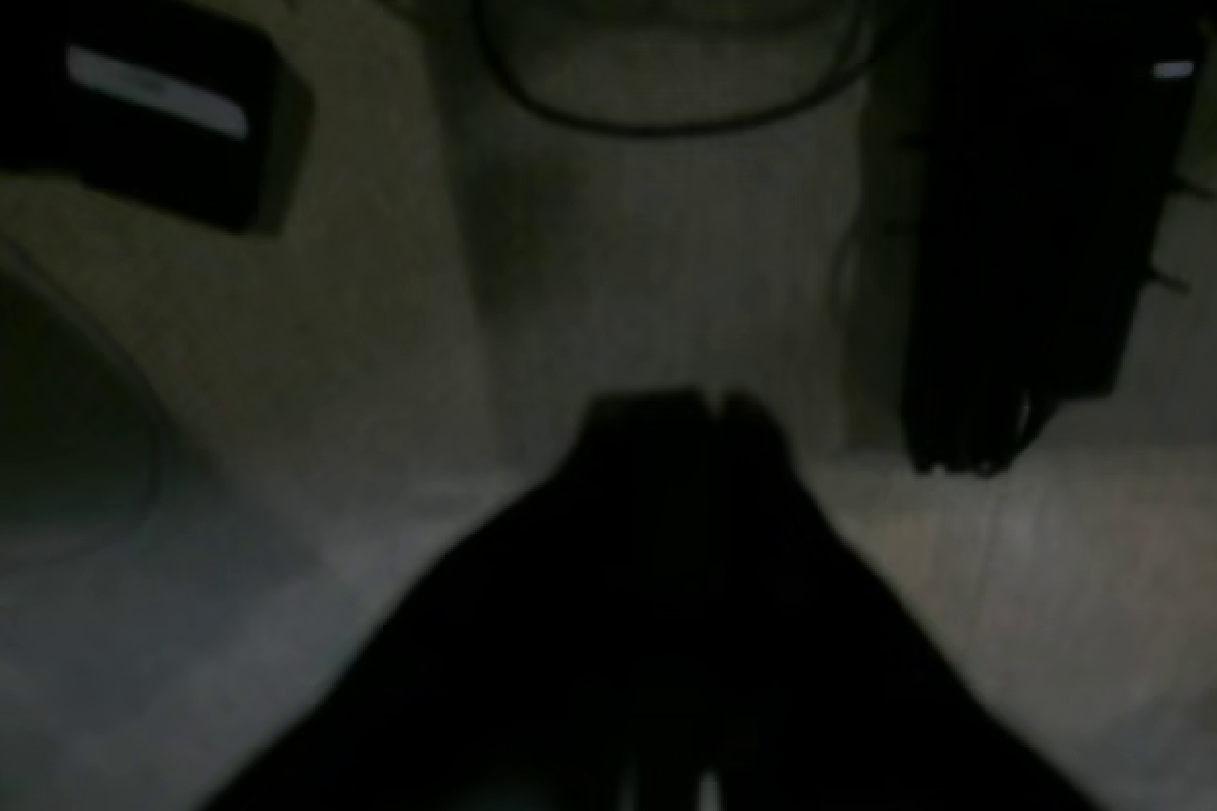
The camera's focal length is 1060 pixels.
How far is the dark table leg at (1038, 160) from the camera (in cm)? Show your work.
Physical size ≈ 12.4 cm
Edge pixels: (927, 149), (1174, 175)
Size in pixels = √((1174 - 927)² + (175 - 149)²) = 248 px
Distance from the camera = focal length · physical size / size in pixels = 1060 · 12.4 / 248 = 53.0 cm
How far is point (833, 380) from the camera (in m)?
0.69
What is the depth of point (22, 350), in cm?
71.7
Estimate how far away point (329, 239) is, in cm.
64.5
